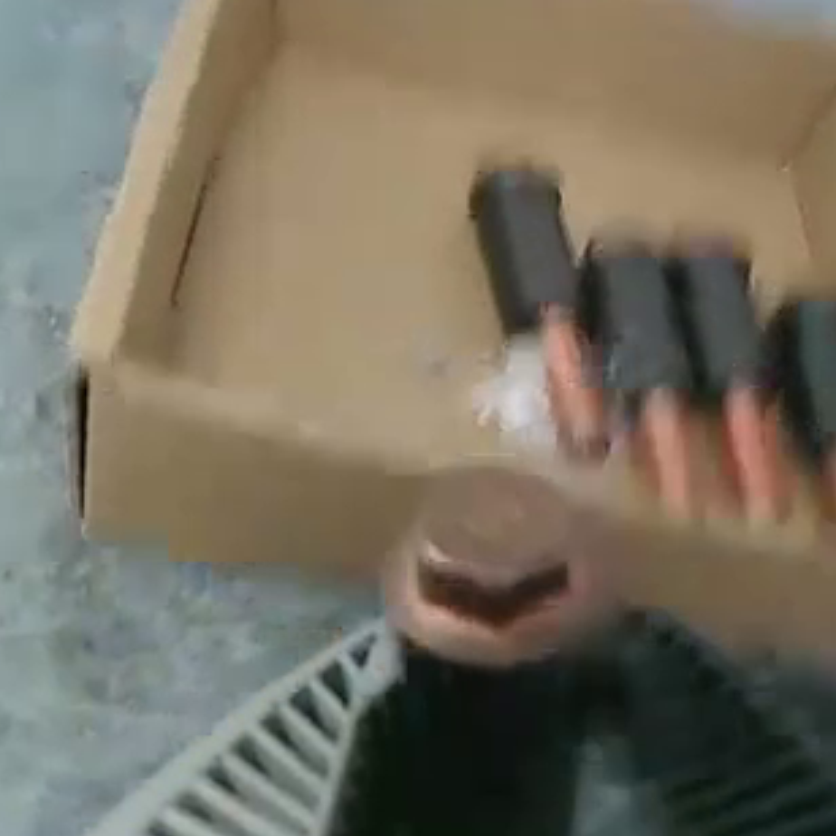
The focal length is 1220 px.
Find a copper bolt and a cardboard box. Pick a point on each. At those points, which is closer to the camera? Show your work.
Copper bolt: pixel (495, 584), depth ≈ 11.6 cm
Cardboard box: pixel (283, 318), depth ≈ 25.4 cm
Depths: 11.6 < 25.4
Answer: copper bolt
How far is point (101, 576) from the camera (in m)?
0.20
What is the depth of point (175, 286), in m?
0.24
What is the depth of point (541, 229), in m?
0.27
